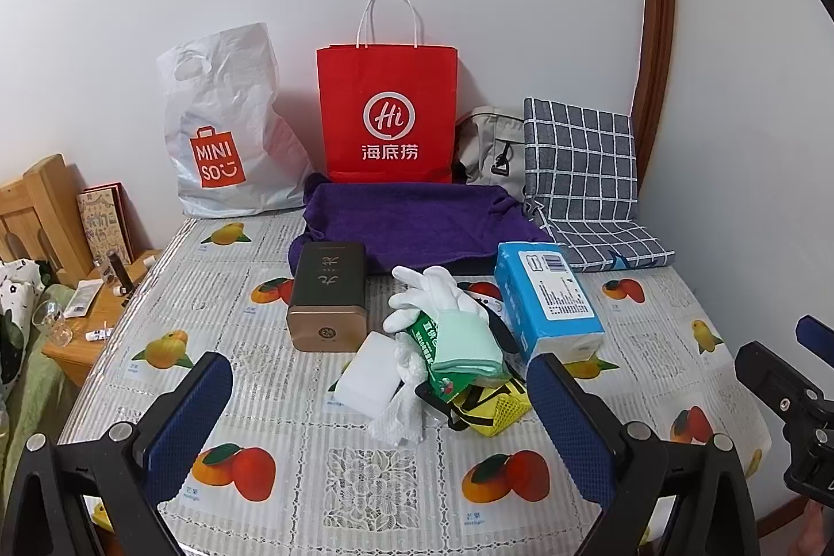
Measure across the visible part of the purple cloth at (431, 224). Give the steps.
Real size ≈ 35.2 cm
Endpoints: (306, 222), (535, 226)
Apparent size = √((535 - 306)² + (226 - 222)²) = 229 px
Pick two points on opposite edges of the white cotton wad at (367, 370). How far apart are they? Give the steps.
Real size ≈ 4.8 cm
Endpoints: (351, 361), (396, 388)
Apparent size = √((396 - 351)² + (388 - 361)²) = 52 px
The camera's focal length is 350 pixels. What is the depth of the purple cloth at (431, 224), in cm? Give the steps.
Distance from the camera = focal length · real size / apparent size = 350 · 35.2 / 229 = 53.8 cm
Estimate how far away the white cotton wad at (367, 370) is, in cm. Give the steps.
Distance from the camera = focal length · real size / apparent size = 350 · 4.8 / 52 = 32.3 cm
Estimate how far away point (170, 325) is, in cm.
39.1
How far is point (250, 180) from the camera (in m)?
0.528
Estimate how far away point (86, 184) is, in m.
0.695
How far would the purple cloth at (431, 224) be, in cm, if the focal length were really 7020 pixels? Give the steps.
Distance from the camera = focal length · real size / apparent size = 7020 · 35.2 / 229 = 1079.1 cm
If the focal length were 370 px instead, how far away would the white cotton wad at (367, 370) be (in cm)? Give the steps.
Distance from the camera = focal length · real size / apparent size = 370 · 4.8 / 52 = 34.2 cm
